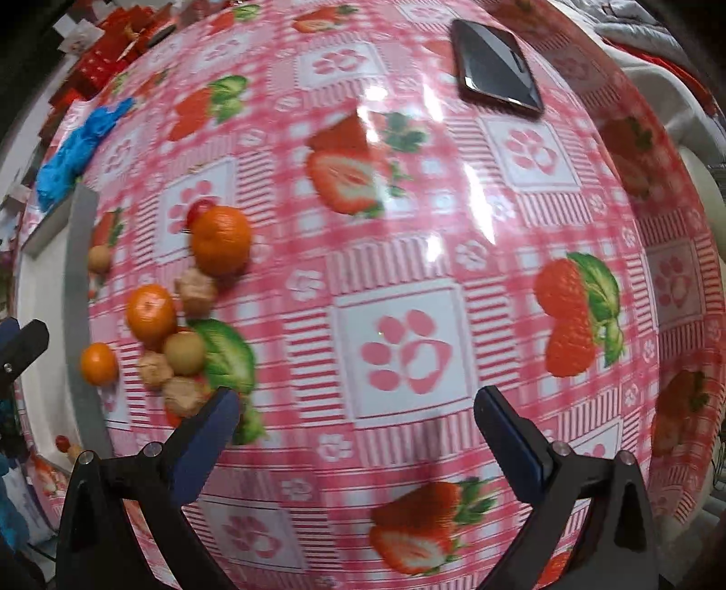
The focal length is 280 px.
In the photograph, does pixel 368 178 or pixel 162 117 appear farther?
pixel 162 117

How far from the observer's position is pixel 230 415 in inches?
3.81

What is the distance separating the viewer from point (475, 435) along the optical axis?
0.141 m

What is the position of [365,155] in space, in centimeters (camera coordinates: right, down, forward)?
(0.6, -10.0, 16.1)

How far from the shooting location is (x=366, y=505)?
142mm

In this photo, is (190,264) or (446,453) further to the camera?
(190,264)

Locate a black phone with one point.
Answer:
(497,68)

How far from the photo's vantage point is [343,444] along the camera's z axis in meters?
0.147

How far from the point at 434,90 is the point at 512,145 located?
76 millimetres

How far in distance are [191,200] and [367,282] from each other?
147mm

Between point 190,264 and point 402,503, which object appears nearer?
point 402,503

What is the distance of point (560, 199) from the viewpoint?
14.9cm

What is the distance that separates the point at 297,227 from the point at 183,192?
0.108m

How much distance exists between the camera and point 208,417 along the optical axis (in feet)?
0.262

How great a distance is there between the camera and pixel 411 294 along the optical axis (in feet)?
0.495

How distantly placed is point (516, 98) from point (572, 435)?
0.259 metres

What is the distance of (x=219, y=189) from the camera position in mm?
170

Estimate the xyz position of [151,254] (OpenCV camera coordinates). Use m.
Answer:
(-0.158, -0.043, 0.170)
